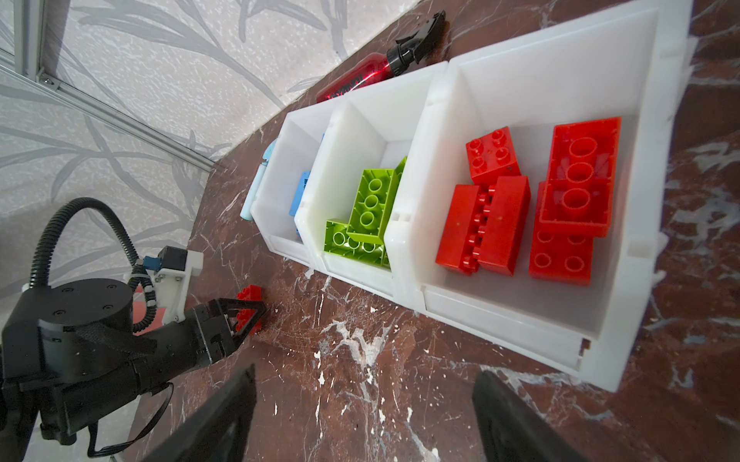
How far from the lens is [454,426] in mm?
193

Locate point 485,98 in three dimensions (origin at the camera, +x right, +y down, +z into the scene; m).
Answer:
(0.101, -0.102, 0.210)

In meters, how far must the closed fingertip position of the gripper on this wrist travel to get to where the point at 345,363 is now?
0.19

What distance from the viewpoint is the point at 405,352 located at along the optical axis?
234 millimetres

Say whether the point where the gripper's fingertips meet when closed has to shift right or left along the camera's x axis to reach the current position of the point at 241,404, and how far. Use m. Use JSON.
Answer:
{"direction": "left", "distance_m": 0.037}

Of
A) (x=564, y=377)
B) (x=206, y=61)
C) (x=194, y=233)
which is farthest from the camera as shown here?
(x=194, y=233)

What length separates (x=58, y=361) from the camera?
0.20 m

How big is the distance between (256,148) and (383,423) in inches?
23.24

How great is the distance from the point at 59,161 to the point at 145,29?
384 mm

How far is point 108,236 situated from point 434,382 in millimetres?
842

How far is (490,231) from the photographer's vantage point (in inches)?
7.31

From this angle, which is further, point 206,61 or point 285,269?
point 206,61

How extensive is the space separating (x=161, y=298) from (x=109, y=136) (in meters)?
0.66

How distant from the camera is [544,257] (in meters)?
0.17

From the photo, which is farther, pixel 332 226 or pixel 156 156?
pixel 156 156

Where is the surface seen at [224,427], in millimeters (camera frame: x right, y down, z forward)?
(-38, 52, 74)

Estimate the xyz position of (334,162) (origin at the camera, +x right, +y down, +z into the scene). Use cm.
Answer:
(-2.7, -6.9, 27.3)

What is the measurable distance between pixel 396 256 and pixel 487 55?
0.476ft

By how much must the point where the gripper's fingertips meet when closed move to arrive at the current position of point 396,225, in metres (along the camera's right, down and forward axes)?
(0.026, -0.056, 0.090)

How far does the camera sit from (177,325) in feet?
0.97

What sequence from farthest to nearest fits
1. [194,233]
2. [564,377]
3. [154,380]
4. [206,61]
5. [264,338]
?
[194,233] → [206,61] → [264,338] → [154,380] → [564,377]

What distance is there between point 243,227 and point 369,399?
0.41 metres

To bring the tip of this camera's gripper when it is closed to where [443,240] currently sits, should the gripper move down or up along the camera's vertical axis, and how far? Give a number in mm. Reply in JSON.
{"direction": "up", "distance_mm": 45}

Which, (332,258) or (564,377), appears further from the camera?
(332,258)

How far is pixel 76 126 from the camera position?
64.7 centimetres

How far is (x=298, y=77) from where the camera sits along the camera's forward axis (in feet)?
1.85

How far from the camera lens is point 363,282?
24.5cm
